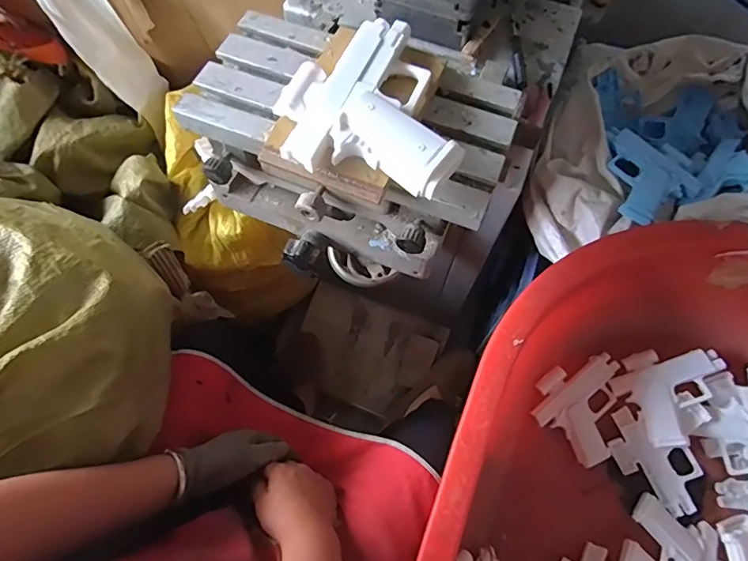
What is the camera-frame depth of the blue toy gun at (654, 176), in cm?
65.6
